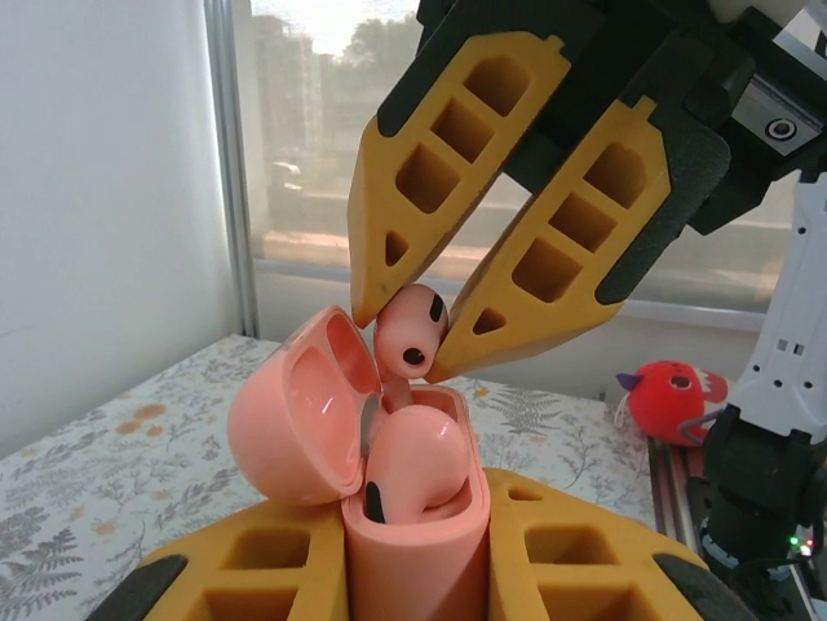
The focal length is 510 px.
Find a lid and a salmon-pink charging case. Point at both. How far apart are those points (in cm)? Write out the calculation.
Lid: at (300, 421), depth ≈ 6.5 cm
Salmon-pink charging case: at (414, 550), depth ≈ 6.5 cm
Difference in the image plane ≈ 2.2 cm
Depth difference = 6.5 - 6.5 = 0.0 cm
Total distance = √(difference in the image plane² + depth difference²) = √(2.2² + 0.0²) = 2.2 cm
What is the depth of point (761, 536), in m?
0.42
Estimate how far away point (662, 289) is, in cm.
76.5
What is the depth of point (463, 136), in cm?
10.4
